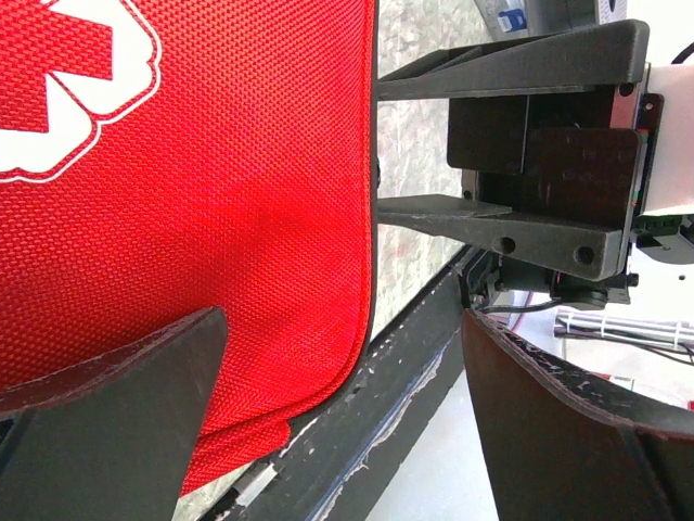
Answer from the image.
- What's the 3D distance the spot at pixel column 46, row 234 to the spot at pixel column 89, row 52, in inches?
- About 1.7 inches
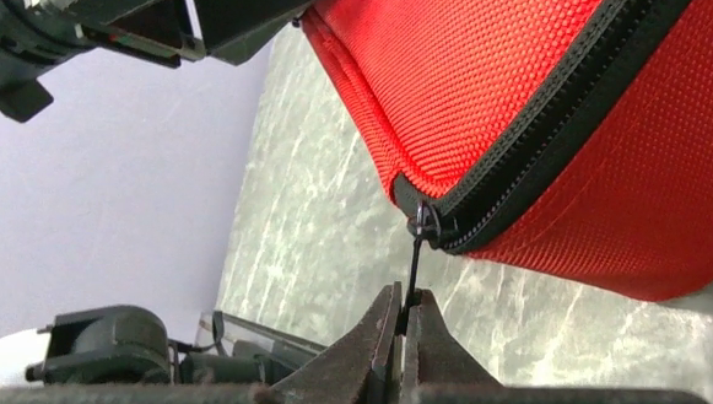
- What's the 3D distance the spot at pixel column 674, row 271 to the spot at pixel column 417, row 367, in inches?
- About 3.5 inches
